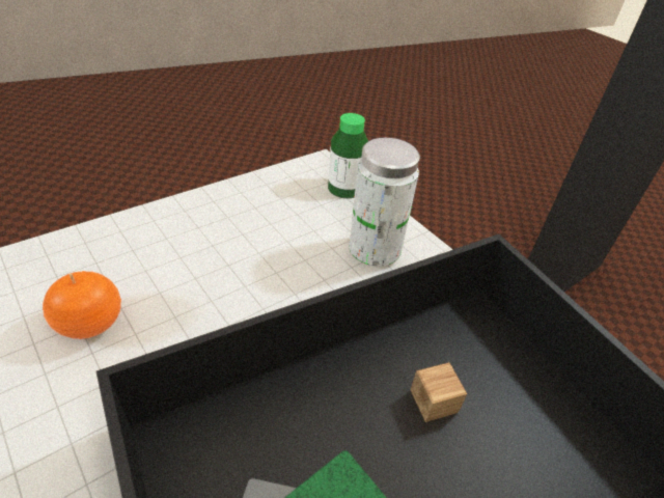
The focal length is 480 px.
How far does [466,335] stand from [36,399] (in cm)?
38.4

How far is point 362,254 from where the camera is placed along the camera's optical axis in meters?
0.539

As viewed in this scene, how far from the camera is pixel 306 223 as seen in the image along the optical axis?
1.971 ft

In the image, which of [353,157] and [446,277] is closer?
[446,277]

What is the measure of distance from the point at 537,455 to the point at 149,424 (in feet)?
1.040

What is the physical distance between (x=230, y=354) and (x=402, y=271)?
16.5 cm

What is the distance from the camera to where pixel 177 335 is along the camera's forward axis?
46.5cm

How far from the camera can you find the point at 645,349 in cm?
157.8

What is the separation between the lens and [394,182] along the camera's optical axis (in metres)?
0.471

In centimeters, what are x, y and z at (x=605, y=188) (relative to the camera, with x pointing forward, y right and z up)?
(143.1, 83.9, 18.7)

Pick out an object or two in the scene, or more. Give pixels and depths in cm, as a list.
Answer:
- bottle (346, 156): 60.2 cm
- jar (383, 200): 48.3 cm
- cube (438, 391): 39.4 cm

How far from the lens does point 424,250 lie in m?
0.578

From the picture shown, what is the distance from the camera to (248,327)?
38.4cm

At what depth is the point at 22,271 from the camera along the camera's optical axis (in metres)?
0.514

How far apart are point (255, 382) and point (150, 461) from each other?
0.099 metres

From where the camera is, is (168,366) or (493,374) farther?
(493,374)

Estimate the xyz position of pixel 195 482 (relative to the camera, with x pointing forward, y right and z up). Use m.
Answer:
(0.364, -0.100, -0.173)

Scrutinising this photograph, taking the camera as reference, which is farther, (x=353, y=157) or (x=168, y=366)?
(x=353, y=157)
